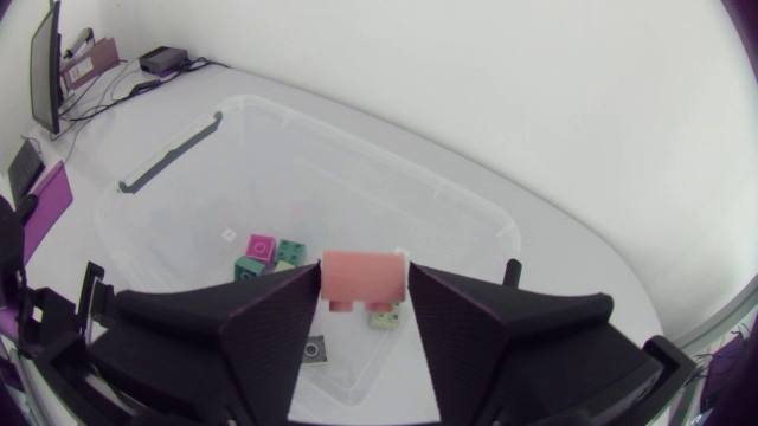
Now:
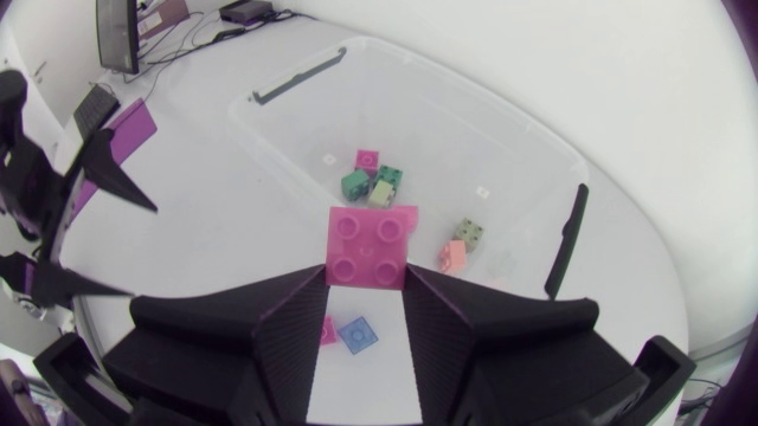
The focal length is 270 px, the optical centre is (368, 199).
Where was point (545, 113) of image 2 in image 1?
[470, 147]
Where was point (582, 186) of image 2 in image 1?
[512, 261]
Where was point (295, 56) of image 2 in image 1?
[202, 111]
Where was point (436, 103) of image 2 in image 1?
[325, 170]
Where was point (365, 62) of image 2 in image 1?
[246, 125]
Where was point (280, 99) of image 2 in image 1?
[153, 184]
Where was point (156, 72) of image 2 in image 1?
[77, 130]
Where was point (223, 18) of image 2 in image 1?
[142, 68]
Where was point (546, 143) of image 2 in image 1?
[464, 206]
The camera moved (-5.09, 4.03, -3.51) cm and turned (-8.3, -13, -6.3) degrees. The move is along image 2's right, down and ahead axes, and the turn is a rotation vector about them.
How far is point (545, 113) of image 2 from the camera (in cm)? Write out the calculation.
Same point in image 1: (470, 147)
Lens distortion: too large to triangulate
Estimated depth ≈ 45.7 cm
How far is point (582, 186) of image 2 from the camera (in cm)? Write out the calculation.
Same point in image 1: (512, 261)
Lens distortion: too large to triangulate
Estimated depth ≈ 16.1 cm
